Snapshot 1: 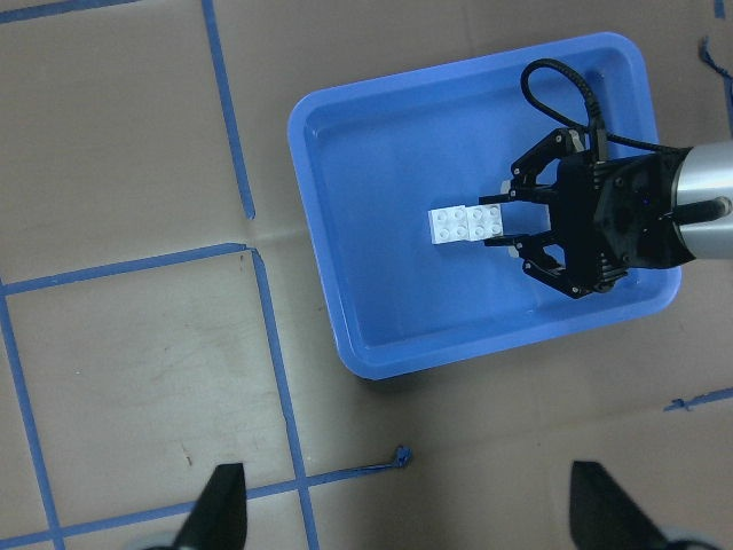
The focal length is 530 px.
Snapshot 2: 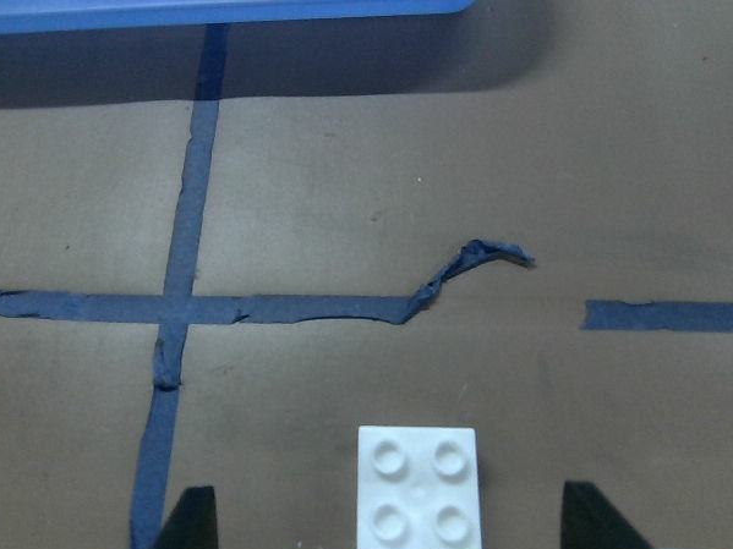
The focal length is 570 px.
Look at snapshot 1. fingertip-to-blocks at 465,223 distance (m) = 0.36
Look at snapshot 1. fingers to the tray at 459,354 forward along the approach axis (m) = 0.33
